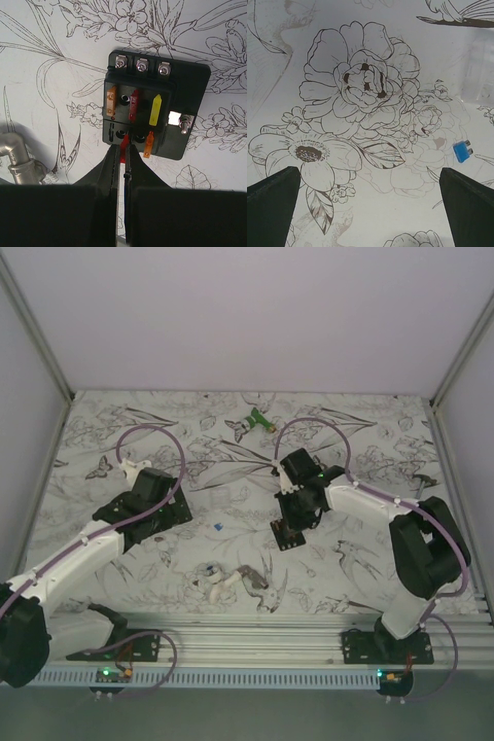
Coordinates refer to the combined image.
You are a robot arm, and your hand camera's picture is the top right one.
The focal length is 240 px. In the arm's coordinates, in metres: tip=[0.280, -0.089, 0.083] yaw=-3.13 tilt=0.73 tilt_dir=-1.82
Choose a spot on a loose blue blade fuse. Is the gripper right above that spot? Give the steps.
Loose blue blade fuse: at (462, 152)
Going straight down, the gripper lands at: (346, 147)
Error right in the image ≈ 0.119 m
Error up in the image ≈ -0.010 m
Image right, in the arm's axes = (cos(yaw), sin(yaw)) = (cos(-3.13), sin(-3.13)) = (-1.000, -0.012)
Image up, in the arm's axes = (-sin(yaw), cos(yaw)) = (0.012, -1.000)
Move = error right · image right + error up · image up = 0.119 · (-1.000, -0.012) + (-0.010) · (0.012, -1.000) = (-0.119, 0.009) m
New position = tip + move = (0.280, -0.089) + (-0.119, 0.009) = (0.161, -0.080) m
Length of the move = √((-0.119)² + 0.009²) = 0.119 m
Lined up (within 0.02 m)? 0.119 ≥ 0.02, so no
